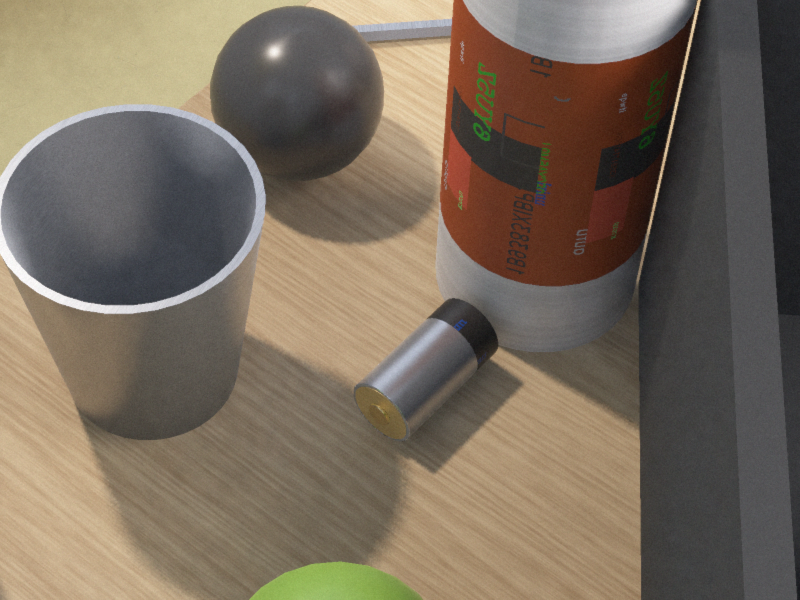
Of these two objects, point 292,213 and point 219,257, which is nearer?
point 219,257

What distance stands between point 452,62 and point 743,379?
0.181 meters

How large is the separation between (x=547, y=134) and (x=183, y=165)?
0.426 ft

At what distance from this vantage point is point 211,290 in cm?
55.5

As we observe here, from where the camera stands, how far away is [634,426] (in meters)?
0.637

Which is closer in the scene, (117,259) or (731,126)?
(731,126)

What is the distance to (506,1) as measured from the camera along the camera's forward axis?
528 mm

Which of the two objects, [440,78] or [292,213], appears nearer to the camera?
[292,213]

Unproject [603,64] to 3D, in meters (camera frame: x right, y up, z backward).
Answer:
(0.061, 0.071, -0.537)

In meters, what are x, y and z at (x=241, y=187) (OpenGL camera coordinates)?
(-0.053, 0.037, -0.594)

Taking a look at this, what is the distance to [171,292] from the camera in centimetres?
65.6

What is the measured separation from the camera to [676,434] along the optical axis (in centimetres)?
54.0

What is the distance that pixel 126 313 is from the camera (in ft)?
1.794

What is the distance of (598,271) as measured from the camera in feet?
2.044

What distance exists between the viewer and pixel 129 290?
65.4 centimetres

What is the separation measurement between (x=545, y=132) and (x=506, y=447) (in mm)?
126

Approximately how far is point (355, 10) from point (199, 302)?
0.243 m
